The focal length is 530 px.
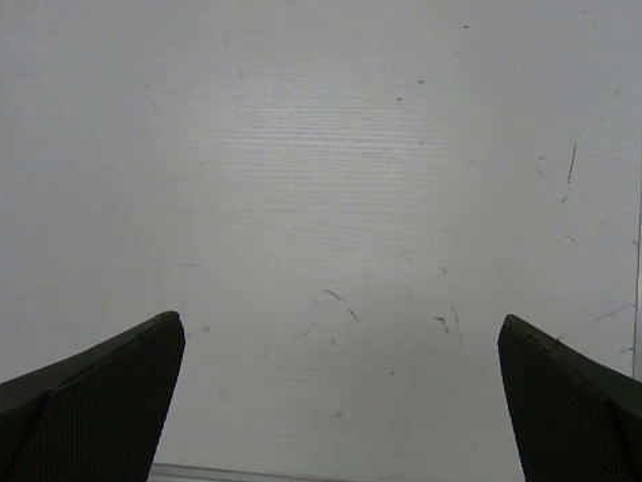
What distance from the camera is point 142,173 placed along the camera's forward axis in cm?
43.9

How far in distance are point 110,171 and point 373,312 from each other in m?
0.24

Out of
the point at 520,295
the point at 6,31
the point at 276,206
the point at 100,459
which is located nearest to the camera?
the point at 100,459

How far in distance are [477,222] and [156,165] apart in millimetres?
259

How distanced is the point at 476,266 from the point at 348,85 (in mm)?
174

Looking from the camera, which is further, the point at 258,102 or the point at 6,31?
the point at 6,31

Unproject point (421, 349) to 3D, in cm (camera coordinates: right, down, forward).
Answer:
(7.8, 8.4, 40.1)

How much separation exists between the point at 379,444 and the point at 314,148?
0.24 m

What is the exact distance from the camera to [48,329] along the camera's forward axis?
1.436ft

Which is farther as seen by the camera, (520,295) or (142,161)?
(142,161)

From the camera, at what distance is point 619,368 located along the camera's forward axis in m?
0.38

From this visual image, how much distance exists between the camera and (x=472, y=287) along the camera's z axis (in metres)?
0.40

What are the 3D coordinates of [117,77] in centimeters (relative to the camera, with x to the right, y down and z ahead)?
(-16.5, -13.2, 44.9)

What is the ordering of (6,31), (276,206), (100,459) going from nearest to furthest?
(100,459)
(276,206)
(6,31)

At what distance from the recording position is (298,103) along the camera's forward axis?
42.9cm

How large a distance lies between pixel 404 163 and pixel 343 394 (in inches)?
7.32

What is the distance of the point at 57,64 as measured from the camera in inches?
17.95

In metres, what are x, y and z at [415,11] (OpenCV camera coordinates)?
(0.075, -0.182, 0.424)

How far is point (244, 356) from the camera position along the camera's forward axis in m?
0.42

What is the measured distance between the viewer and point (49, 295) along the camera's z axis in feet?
1.44

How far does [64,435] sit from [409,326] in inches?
13.08

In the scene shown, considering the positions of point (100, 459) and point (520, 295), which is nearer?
point (100, 459)

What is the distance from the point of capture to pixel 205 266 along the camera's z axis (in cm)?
42.7
